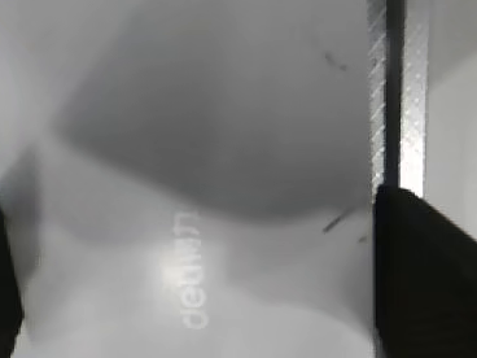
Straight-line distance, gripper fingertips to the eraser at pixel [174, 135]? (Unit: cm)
2.9 centimeters
